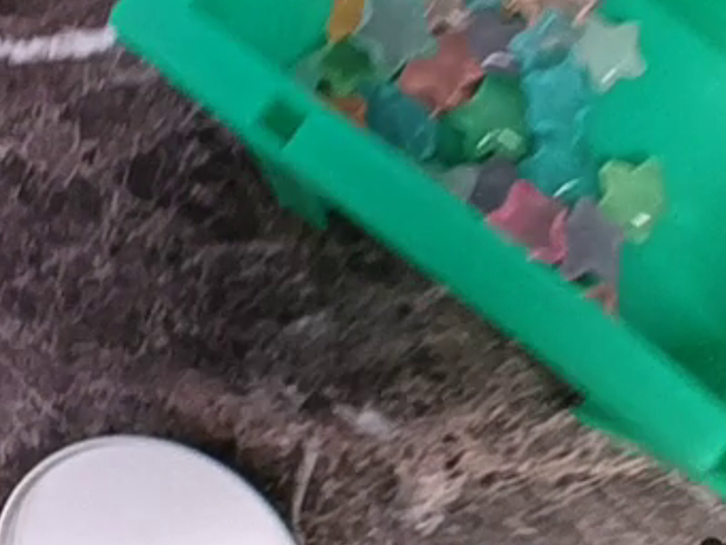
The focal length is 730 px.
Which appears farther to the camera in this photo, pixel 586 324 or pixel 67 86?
pixel 67 86

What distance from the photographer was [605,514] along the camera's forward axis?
179mm

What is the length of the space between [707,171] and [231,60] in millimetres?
138

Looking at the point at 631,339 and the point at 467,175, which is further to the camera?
the point at 467,175

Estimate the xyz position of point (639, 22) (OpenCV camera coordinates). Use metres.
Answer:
(0.078, -0.069, 0.186)

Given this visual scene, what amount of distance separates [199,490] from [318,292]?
0.193 feet

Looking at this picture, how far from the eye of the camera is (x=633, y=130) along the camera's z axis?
0.185 metres

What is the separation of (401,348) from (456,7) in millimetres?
87

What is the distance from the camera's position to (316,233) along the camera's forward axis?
18.5cm

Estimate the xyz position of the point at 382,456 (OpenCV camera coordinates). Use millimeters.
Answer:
(5, 46, 181)

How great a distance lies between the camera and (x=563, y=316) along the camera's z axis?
0.104 m

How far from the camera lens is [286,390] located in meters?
0.182

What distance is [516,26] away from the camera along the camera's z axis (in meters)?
0.180

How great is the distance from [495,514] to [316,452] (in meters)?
0.048

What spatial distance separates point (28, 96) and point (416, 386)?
13.3 centimetres

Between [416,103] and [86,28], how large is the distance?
98 millimetres

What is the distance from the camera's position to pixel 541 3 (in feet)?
0.588

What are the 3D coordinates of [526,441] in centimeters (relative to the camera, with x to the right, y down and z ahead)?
(4.2, 4.4, 18.1)

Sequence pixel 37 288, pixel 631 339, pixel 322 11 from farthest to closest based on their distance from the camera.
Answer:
pixel 37 288 → pixel 322 11 → pixel 631 339

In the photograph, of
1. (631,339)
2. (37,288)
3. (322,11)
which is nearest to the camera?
(631,339)

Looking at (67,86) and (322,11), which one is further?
(67,86)

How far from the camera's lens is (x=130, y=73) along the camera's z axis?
0.190m

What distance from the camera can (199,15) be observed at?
11.0 cm
